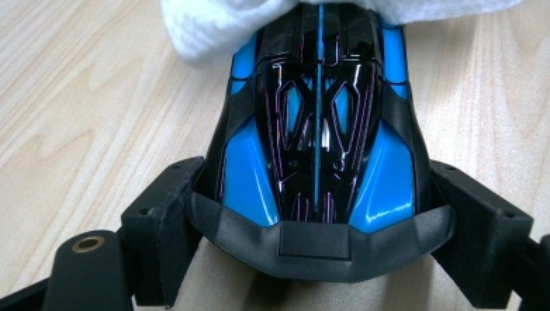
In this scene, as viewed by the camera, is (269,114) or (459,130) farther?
(459,130)

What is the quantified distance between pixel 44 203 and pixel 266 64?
104 mm

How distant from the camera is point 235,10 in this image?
3.67 inches

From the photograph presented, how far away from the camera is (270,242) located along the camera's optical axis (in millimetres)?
67

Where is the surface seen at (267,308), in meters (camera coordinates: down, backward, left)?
(0.049, -0.098, 0.002)

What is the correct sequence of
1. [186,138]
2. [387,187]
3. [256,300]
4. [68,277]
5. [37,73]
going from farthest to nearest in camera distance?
[37,73] > [186,138] > [256,300] > [387,187] > [68,277]

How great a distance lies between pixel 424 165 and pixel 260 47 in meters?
0.059

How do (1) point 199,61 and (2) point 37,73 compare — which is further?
(2) point 37,73

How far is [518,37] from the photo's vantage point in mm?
134

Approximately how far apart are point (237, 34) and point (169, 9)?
3.4 cm

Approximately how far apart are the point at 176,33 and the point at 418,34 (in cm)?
10.7

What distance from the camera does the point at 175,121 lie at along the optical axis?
0.131 m

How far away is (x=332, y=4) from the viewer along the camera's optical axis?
0.302ft

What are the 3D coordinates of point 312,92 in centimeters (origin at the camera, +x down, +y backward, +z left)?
(-1.7, -8.1, -1.0)

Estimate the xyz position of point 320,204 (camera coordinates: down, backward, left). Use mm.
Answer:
(12, -72, -11)

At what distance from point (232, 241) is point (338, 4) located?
0.248 ft

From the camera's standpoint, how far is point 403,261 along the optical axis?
0.063 m

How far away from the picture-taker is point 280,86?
8.4 centimetres

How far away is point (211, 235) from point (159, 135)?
2.93 inches

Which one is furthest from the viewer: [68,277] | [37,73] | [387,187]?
[37,73]

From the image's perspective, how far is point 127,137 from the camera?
130 mm

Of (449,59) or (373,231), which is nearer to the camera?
(373,231)

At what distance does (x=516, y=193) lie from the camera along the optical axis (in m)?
0.105
